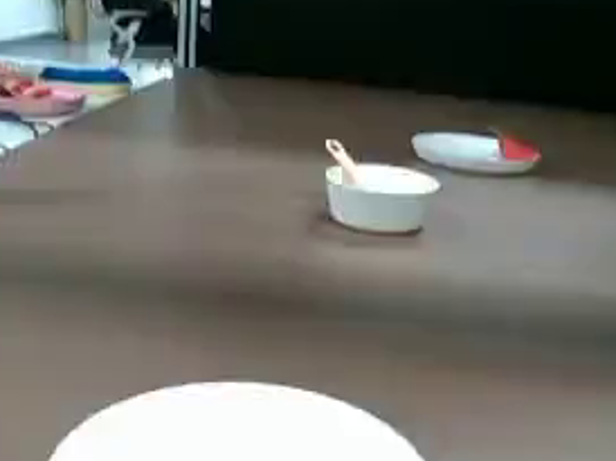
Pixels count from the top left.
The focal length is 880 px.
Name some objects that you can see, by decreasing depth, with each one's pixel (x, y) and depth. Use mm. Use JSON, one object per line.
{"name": "red strawberry", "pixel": [511, 147], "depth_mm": 1278}
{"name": "white plate", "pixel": [477, 154], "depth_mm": 1238}
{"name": "white bowl", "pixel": [385, 199], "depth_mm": 858}

